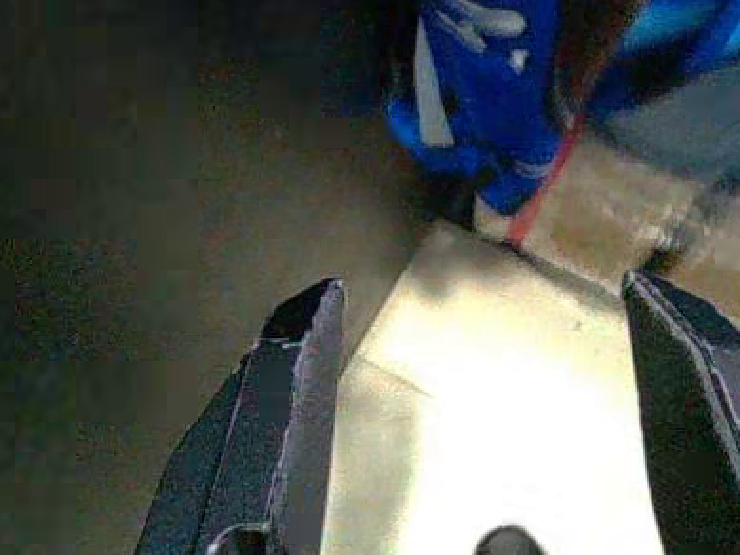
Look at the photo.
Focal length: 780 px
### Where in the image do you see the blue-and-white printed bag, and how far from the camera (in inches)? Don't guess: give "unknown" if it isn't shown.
(486,38), 11.0 in

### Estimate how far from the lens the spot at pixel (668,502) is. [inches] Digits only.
3.7

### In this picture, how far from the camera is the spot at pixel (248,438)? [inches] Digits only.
3.2

